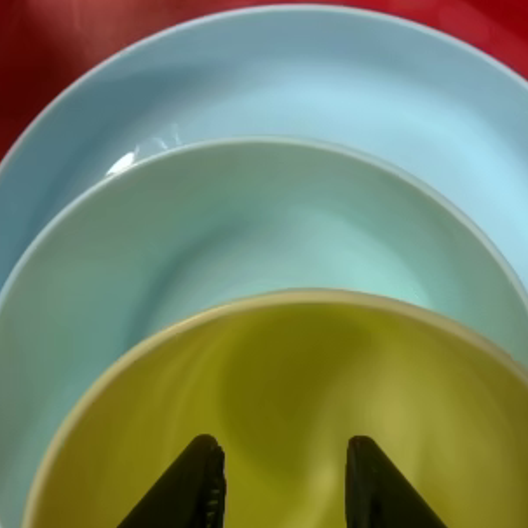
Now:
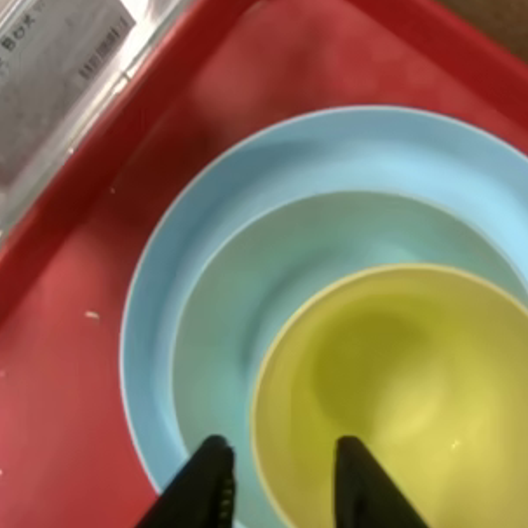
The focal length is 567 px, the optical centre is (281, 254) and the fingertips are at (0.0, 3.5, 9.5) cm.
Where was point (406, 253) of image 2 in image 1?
[334, 225]
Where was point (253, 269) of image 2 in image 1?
[124, 251]
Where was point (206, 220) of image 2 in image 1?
[57, 188]
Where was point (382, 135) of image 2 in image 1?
[302, 50]
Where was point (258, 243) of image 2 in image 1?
[124, 213]
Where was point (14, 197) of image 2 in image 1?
out of view
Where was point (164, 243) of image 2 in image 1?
[3, 220]
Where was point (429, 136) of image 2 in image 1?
[371, 49]
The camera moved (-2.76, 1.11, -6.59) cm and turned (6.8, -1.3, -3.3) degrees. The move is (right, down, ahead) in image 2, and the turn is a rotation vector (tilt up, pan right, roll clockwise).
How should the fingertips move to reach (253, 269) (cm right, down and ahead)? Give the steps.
Match in image 1: (124, 251)
Lens distortion: small
Without the rotation = (124, 251) rotated by (-6.8, 1.3, 3.3) degrees = (135, 310)
Disparity in x = 135 − 253 = -118 px
Pixels from centre = 135 − 281 = -146 px
Depth = (focal length × move right − pixels from centre × move ahead) ÷ disparity = (567 × (-2.76) − (-146) × (-6.59)) ÷ (-118) = (-1564.92 − 962.14) ÷ (-118) = -2527.06 ÷ (-118) = 21.4 cm
Right of the camera = (x − centre x) × depth ÷ focal length = (253 − 281) × 21.4 ÷ 567 = -1.1 cm
Down from the camera = (y − centre y) × depth ÷ focal length = (269 − 254) × 21.4 ÷ 567 = 0.6 cm
From the fingertips = (right, down, depth) − fingertips = (-1.1, 0.6, 21.4) − (0.0, 3.5, 9.5) = (-1.1, -2.9, 11.9) cm
Between the fingers? no
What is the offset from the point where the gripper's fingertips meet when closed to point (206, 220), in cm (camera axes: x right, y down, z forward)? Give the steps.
Match in image 1: (57, 188)
Lens distortion: small
Without the rotation = (57, 188) rotated by (-6.8, 1.3, 3.3) degrees = (76, 244)
Disparity in x = 76 − 206 = -130 px
Pixels from centre = 76 − 281 = -205 px
Depth = (focal length × move right − pixels from centre × move ahead) ÷ disparity = (567 × (-2.76) − (-205) × (-6.59)) ÷ (-130) = (-1564.92 − 1350.95) ÷ (-130) = -2915.87 ÷ (-130) = 22.4 cm
Right of the camera = (x − centre x) × depth ÷ focal length = (206 − 281) × 22.4 ÷ 567 = -3.0 cm
Down from the camera = (y − centre y) × depth ÷ focal length = (220 − 254) × 22.4 ÷ 567 = -1.3 cm
From the fingertips = (right, down, depth) − fingertips = (-3.0, -1.3, 22.4) − (0.0, 3.5, 9.5) = (-3.0, -4.8, 12.9) cm
Between the fingers? no
